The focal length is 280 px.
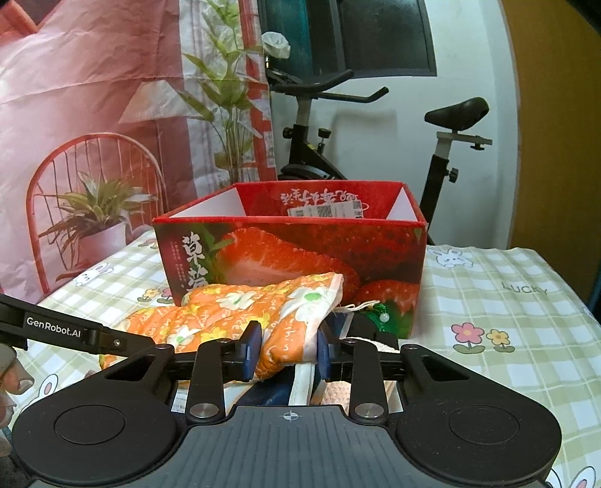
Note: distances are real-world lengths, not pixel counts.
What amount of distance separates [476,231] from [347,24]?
127.2cm

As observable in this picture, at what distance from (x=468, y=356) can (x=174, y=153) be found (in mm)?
837

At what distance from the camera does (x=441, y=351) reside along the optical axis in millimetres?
247

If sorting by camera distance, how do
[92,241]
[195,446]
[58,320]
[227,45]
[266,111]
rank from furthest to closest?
[266,111] → [227,45] → [92,241] → [58,320] → [195,446]

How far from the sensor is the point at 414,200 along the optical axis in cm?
30.7

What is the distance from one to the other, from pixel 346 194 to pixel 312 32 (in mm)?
1501

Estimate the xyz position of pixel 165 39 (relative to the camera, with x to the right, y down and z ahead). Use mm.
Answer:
(-364, -663, 579)

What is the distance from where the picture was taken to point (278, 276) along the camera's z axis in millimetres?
287

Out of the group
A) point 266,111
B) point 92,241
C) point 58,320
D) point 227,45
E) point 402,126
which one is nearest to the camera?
point 58,320

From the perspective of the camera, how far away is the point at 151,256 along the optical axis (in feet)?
1.804

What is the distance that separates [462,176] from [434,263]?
87.8 cm

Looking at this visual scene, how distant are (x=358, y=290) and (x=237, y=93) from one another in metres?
0.899

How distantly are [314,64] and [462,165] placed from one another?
1.022 metres

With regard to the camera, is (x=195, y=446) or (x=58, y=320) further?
(x=58, y=320)

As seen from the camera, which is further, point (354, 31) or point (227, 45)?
point (354, 31)

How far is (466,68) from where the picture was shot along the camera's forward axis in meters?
0.791

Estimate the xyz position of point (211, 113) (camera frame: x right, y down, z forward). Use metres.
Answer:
(-0.248, -0.484, 0.804)

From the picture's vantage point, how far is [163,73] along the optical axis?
621mm

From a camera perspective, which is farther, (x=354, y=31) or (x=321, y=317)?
(x=354, y=31)

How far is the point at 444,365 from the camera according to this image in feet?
0.239

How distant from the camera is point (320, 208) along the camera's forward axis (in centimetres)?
47.1

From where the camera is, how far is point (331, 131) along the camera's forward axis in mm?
1299

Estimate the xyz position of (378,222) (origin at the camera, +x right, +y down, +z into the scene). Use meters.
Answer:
(0.078, -0.034, 0.232)
